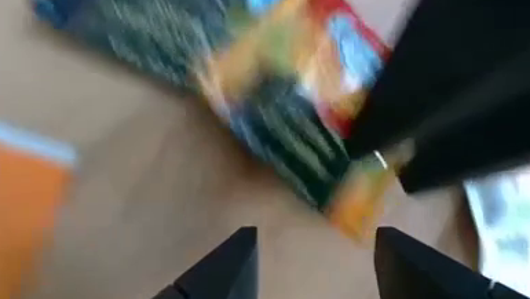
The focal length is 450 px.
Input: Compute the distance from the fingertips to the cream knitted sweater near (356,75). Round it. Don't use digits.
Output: can't see any cream knitted sweater
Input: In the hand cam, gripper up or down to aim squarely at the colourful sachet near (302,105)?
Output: up
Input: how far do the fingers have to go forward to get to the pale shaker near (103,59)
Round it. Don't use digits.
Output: pale shaker not visible
